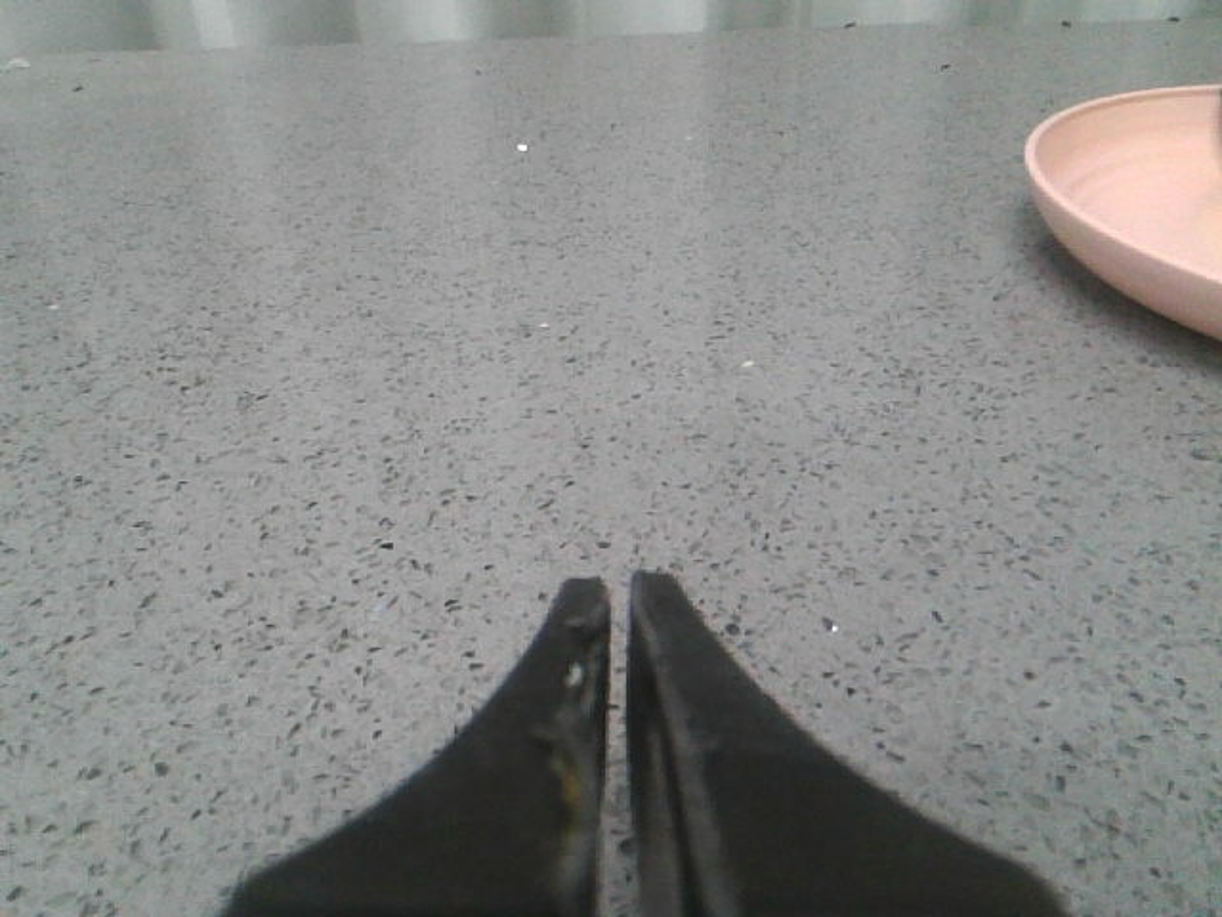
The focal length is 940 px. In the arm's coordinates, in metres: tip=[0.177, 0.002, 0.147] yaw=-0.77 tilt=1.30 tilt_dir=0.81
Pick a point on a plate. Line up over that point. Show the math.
Plate: at (1121, 167)
Where the gripper would land: (604, 872)
Gap right in the image ≈ 0.186 m
Gap up in the image ≈ 0.260 m
Image right, in the arm's axes = (cos(yaw), sin(yaw)) = (cos(-0.77), sin(-0.77)) = (0.718, -0.696)
Image up, in the arm's axes = (-sin(yaw), cos(yaw)) = (0.696, 0.718)
Move = gap right * image right + gap up * image up = 0.186 * (0.718, -0.696) + 0.260 * (0.696, 0.718) = (0.315, 0.057) m
Goal = tip + move = (0.177, 0.002) + (0.315, 0.057) = (0.492, 0.059) m
Distance to move = sqrt(0.315^2 + 0.057^2) = 0.320 m
Lined up before moving (within 0.02 m)? 0.320 >= 0.02, so no
